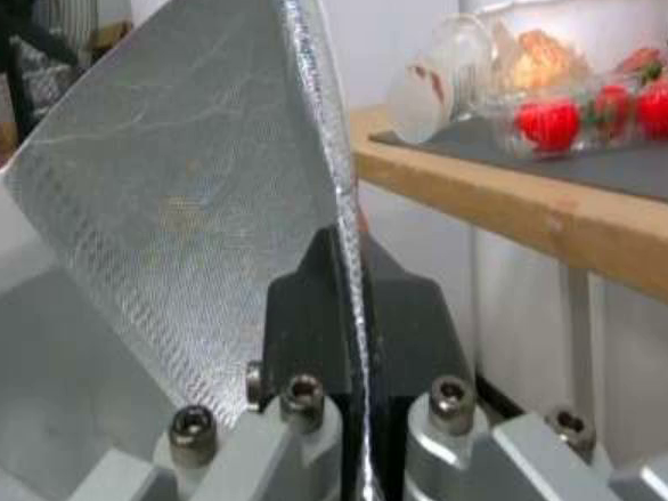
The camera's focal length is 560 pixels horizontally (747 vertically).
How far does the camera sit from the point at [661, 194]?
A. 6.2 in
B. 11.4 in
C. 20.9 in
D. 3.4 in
B

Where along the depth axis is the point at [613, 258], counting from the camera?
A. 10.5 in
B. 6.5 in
A

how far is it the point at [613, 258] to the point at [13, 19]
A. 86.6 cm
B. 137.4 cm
B

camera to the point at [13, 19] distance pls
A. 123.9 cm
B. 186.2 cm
A

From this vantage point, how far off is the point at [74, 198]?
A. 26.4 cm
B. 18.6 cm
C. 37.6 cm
B

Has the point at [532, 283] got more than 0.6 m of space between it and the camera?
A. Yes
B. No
A

